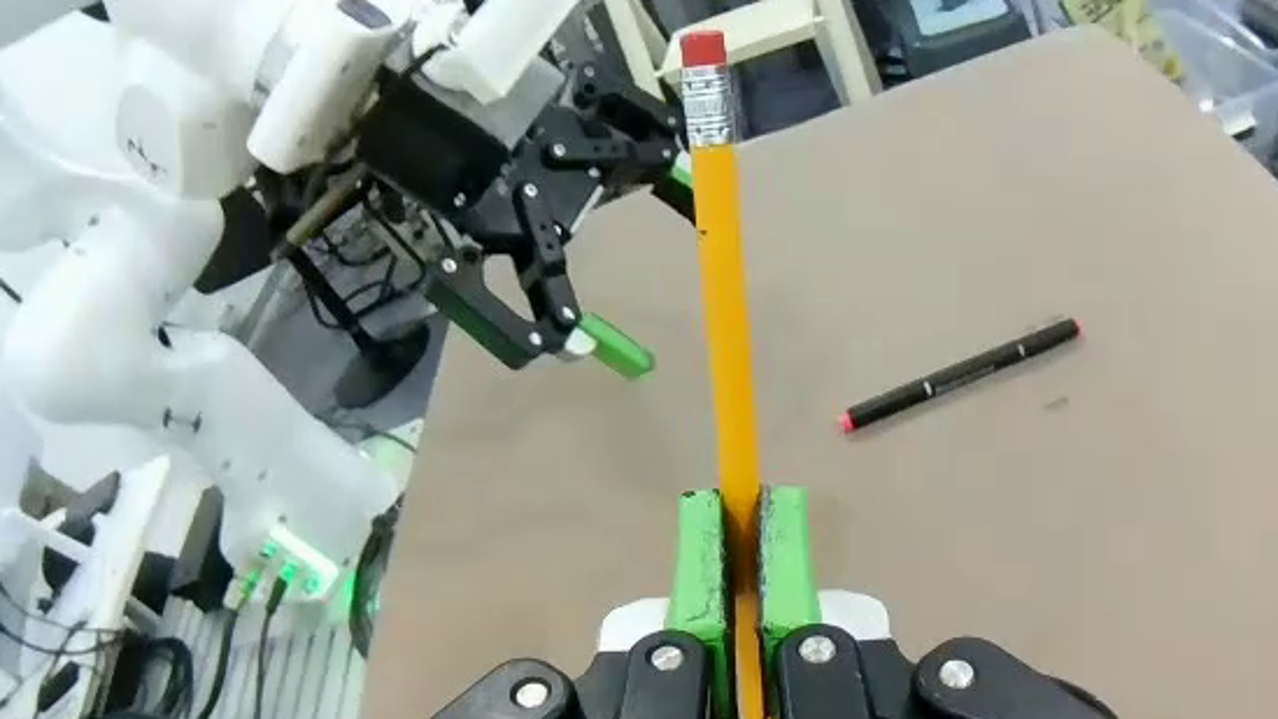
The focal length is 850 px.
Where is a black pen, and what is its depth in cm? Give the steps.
Position in the image: (1041, 340)
Opposite edges: (842, 423), (1079, 326)
Size in the image = √((1079 − 842)² + (423 − 326)²) = 256 px
Actual size ≈ 13.1 cm
Depth = focal length × actual size / size in the image = 850 × 13.1 / 256 = 43.5 cm
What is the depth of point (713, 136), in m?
0.124
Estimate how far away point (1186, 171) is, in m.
0.461
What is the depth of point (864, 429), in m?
0.425
